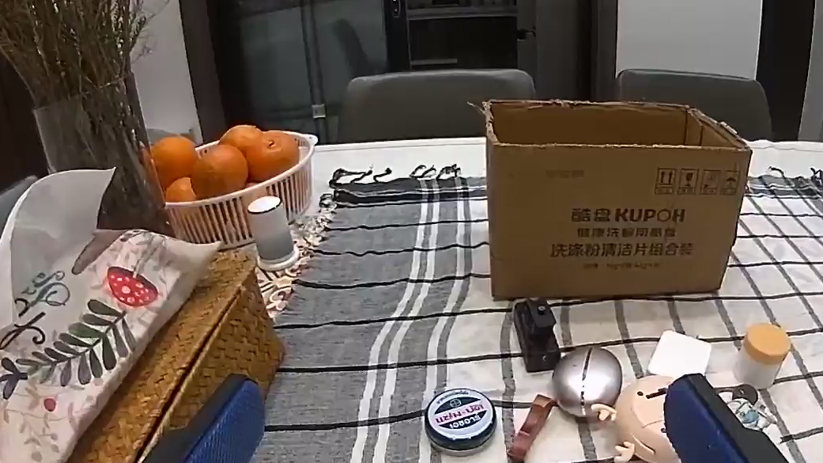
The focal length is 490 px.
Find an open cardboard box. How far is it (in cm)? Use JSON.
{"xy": [616, 208], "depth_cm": 39.1}
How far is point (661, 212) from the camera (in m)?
0.391
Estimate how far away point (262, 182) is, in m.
0.532
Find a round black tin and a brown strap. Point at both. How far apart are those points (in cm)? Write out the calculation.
Round black tin: at (461, 418), depth ≈ 30.9 cm
Brown strap: at (529, 426), depth ≈ 30.1 cm
Gap across the image ≈ 4.5 cm
Depth gap = 30.9 - 30.1 = 0.8 cm
Straight-line distance = √(gap across the image² + depth gap²) = √(4.5² + 0.8²) = 4.6 cm
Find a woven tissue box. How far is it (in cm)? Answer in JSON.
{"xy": [153, 382], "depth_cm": 23.6}
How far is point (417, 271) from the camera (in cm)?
49.4
